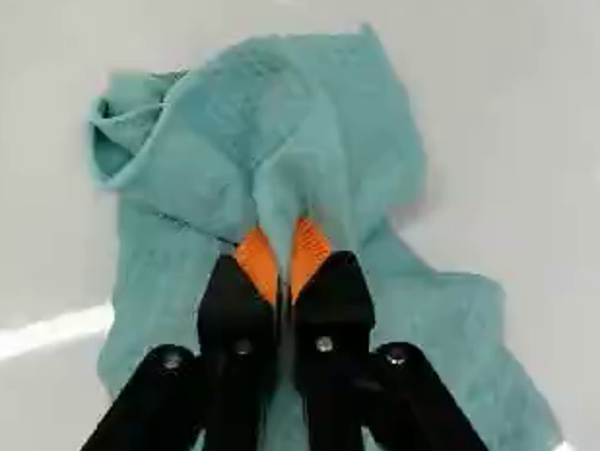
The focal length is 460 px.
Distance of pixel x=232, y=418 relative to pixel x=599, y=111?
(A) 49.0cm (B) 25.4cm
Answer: B
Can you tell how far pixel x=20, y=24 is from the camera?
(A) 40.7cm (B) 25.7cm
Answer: B
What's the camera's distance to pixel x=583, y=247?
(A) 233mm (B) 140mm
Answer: A
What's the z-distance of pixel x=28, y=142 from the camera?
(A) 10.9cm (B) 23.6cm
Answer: B
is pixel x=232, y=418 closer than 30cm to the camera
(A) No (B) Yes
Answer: B
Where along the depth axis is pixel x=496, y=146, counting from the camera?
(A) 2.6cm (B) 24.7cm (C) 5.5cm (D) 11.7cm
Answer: B
